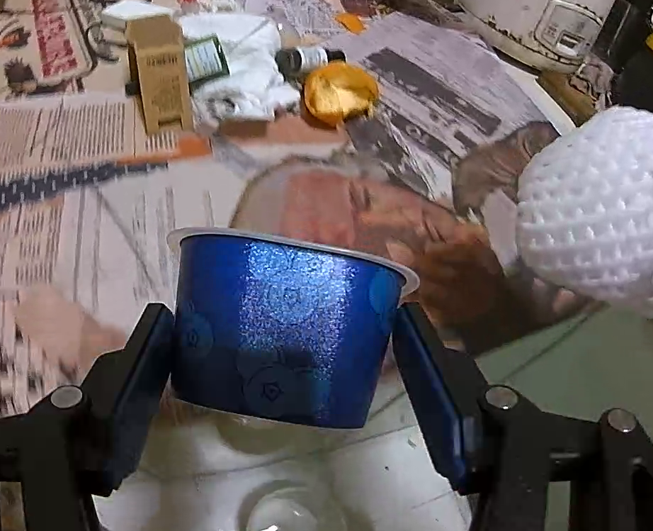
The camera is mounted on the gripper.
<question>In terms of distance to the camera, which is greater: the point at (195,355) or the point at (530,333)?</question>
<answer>The point at (530,333).</answer>
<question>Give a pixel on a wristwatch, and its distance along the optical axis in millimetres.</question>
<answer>I can't tell, because I don't see any wristwatch.</answer>
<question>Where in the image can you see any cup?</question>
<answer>(284,325)</answer>
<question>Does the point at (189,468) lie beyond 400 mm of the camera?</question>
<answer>No.</answer>
